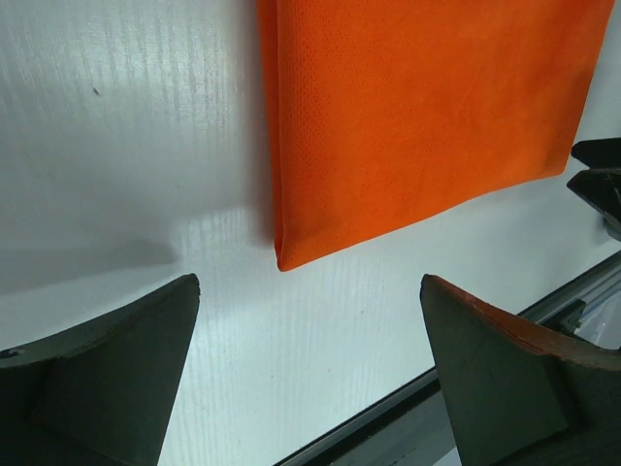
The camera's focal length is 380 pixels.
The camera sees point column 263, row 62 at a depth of 14.0 centimetres.
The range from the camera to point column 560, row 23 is 20.7 centimetres.
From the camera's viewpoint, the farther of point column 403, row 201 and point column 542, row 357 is point column 403, row 201.
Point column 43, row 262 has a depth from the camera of 12.7 centimetres.
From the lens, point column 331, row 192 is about 16.2 centimetres away.
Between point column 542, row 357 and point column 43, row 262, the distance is 14.6 centimetres.
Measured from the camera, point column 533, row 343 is 8.1 centimetres away.
